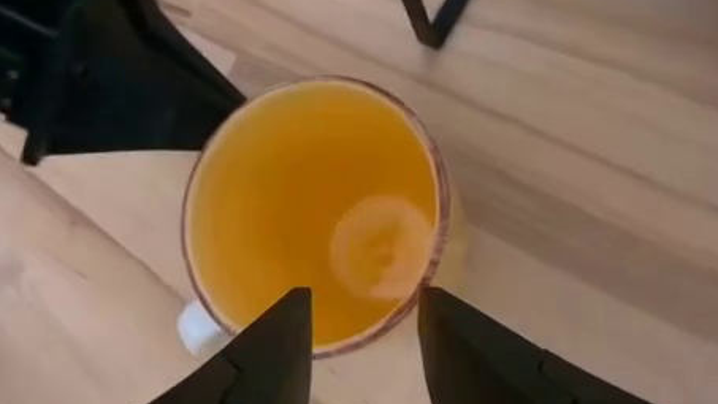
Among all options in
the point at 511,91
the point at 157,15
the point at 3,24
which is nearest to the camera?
the point at 3,24

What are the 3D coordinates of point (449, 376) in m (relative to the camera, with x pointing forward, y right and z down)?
(0.088, 0.015, 0.030)

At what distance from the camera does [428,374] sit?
98 millimetres

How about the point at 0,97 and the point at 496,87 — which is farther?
the point at 496,87

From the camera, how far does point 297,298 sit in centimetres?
9.7

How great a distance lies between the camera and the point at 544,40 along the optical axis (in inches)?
9.77

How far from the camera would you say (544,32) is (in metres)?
0.249

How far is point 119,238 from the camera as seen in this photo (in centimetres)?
30.5

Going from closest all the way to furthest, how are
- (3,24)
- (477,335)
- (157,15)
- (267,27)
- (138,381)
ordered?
1. (477,335)
2. (3,24)
3. (157,15)
4. (138,381)
5. (267,27)

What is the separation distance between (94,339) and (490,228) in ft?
0.774

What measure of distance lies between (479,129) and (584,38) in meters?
0.061

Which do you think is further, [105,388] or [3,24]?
[105,388]

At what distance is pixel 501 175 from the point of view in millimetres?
240

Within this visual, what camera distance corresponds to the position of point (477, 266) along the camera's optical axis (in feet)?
0.766

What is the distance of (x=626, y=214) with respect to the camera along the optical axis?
22.0 centimetres

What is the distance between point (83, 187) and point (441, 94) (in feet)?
0.770

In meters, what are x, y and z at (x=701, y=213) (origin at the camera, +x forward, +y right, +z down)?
(0.211, 0.136, 0.005)

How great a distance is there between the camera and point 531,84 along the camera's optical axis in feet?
0.805

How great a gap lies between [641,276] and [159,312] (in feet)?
0.789

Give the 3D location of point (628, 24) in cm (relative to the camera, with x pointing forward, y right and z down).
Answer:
(23.8, 11.9, -7.9)

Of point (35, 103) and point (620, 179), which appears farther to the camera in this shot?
point (620, 179)

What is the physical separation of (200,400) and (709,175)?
8.83 inches

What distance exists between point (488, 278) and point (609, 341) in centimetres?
5.3
